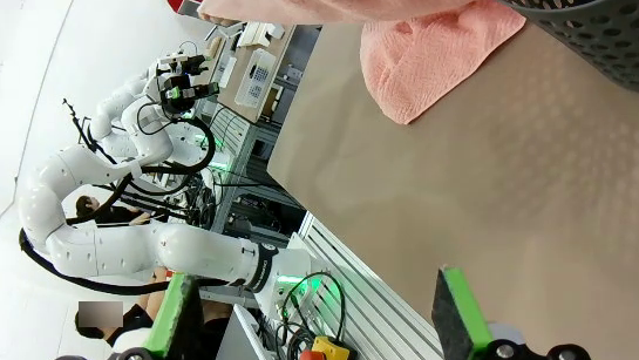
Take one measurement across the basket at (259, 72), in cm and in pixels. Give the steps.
Physical size ~ 27.4 cm
Edge pixels: (246, 106), (267, 52)
Size in the image = sqrt((267 - 246)**2 + (106 - 52)**2) = 58 px
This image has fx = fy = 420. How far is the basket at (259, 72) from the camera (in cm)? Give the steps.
Depth = focal length * physical size / size in the image = 420 * 27.4 / 58 = 198.4 cm
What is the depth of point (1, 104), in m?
3.052
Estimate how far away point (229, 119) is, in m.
2.230
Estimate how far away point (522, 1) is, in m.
0.348
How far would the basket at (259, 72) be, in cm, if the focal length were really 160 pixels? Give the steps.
Depth = focal length * physical size / size in the image = 160 * 27.4 / 58 = 75.6 cm
